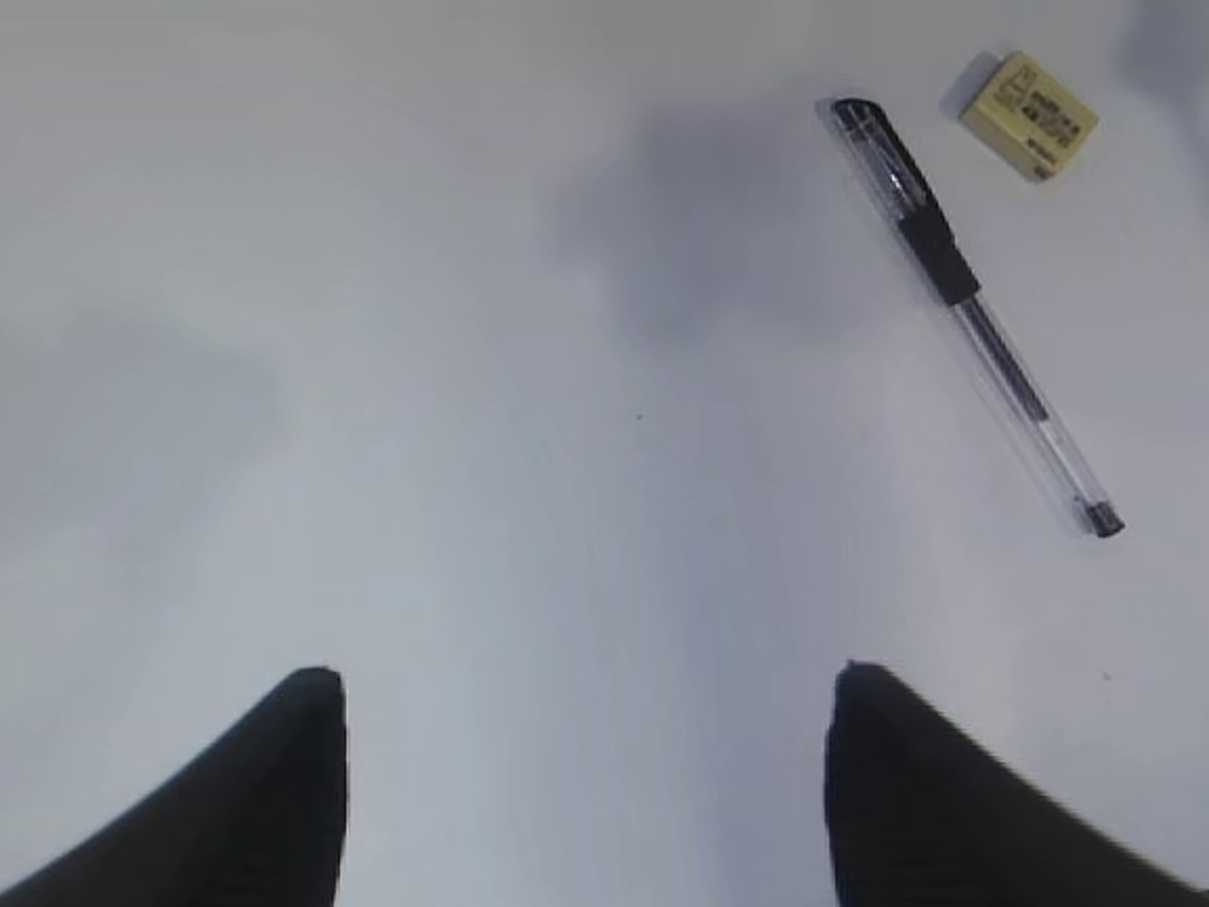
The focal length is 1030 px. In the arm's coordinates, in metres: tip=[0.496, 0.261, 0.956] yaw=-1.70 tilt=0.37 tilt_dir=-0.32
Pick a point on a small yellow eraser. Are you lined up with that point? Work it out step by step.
Small yellow eraser: pixel (1027, 116)
Spot straight below the gripper: (533, 574)
Offset right in the image ≈ 0.141 m
Offset up in the image ≈ 0.133 m
Image right, in the arm's axes = (cos(yaw), sin(yaw)) = (cos(-1.70), sin(-1.70)) = (-0.129, -0.992)
Image up, in the arm's axes = (-sin(yaw), cos(yaw)) = (0.992, -0.129)
Move = offset right × image right + offset up × image up = 0.141 × (-0.129, -0.992) + 0.133 × (0.992, -0.129) = (0.114, -0.157) m
Target = tip + move = (0.496, 0.261) + (0.114, -0.157) = (0.610, 0.104) m
Distance to move = √(0.114² + (-0.157)²) = 0.194 m
Lined up (within 0.02 m)? 0.194 ≥ 0.02, so no
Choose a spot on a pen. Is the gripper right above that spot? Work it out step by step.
Pen: pixel (897, 183)
Spot straight below the gripper: (533, 574)
Offset right in the image ≈ 0.105 m
Offset up in the image ≈ 0.115 m
Image right, in the arm's axes = (cos(yaw), sin(yaw)) = (cos(-1.70), sin(-1.70)) = (-0.129, -0.992)
Image up, in the arm's axes = (-sin(yaw), cos(yaw)) = (0.992, -0.129)
Move = offset right × image right + offset up × image up = 0.105 × (-0.129, -0.992) + 0.115 × (0.992, -0.129) = (0.101, -0.119) m
Target = tip + move = (0.496, 0.261) + (0.101, -0.119) = (0.597, 0.142) m
Distance to move = √(0.101² + (-0.119)²) = 0.156 m
Lined up (within 0.02 m)? 0.156 ≥ 0.02, so no
